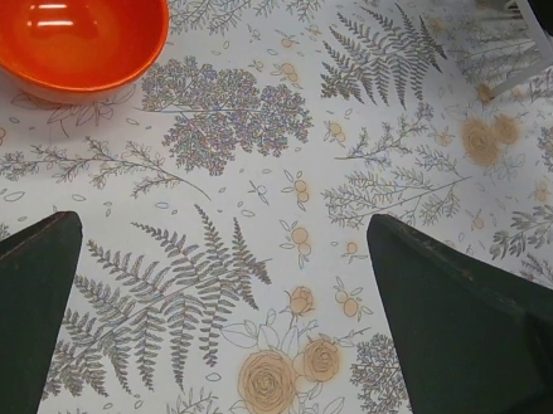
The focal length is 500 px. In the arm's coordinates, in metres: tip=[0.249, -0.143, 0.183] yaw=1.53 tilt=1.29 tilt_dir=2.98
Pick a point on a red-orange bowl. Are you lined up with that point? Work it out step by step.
Red-orange bowl: at (66, 6)
Spot straight below the gripper: (119, 294)
Error right in the image ≈ -0.054 m
Error up in the image ≈ 0.170 m
Image right, in the arm's axes = (cos(yaw), sin(yaw)) = (cos(1.53), sin(1.53)) = (0.041, 0.999)
Image up, in the arm's axes = (-sin(yaw), cos(yaw)) = (-0.999, 0.041)
Move = error right × image right + error up × image up = -0.054 × (0.041, 0.999) + 0.170 × (-0.999, 0.041) = (-0.172, -0.047) m
Goal = tip + move = (0.249, -0.143) + (-0.172, -0.047) = (0.077, -0.190) m
Length of the move = √((-0.172)² + (-0.047)²) = 0.178 m
Lined up (within 0.02 m)? 0.178 ≥ 0.02, so no
